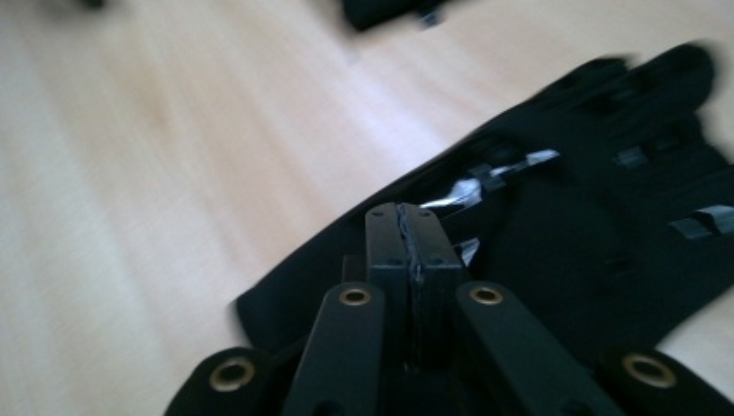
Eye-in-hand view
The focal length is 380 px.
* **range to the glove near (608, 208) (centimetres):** 14
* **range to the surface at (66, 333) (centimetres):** 13
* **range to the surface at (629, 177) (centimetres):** 15
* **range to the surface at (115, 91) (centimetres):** 18
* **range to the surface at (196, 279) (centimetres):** 14
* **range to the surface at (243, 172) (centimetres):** 16
